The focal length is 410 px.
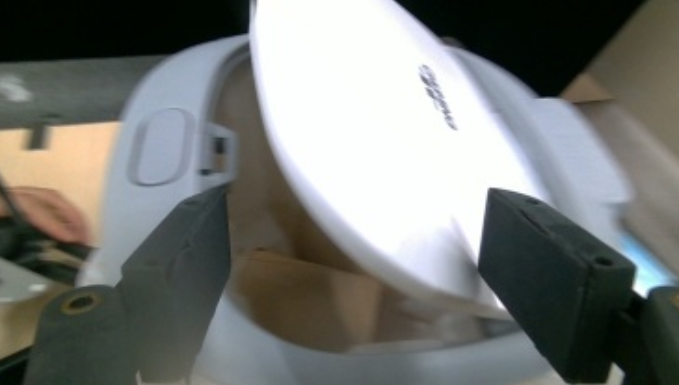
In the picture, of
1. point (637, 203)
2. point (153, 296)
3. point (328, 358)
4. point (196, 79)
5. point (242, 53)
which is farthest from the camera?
point (637, 203)

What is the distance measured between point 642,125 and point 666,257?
19.53 inches

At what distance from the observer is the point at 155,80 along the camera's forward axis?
18.2cm

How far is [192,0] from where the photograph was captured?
1.092m

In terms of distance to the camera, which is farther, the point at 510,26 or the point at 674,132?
the point at 674,132

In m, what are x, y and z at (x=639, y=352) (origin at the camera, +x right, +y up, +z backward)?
(0.048, -0.026, -0.067)

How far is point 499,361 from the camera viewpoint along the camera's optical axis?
0.433 ft

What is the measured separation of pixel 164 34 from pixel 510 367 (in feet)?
4.295

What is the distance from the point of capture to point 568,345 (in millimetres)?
73

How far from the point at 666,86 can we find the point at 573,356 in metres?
1.832

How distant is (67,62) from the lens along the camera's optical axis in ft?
4.131

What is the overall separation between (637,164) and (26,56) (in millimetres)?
2212

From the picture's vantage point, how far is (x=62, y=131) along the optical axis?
18.01 inches

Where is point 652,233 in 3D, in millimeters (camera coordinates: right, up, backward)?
(1170, -154, -1568)

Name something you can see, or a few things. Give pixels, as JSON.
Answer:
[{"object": "tilted lid", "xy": [372, 136]}]

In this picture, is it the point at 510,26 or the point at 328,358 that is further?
the point at 510,26

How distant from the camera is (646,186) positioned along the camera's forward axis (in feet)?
5.363

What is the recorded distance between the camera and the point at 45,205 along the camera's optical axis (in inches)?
11.64
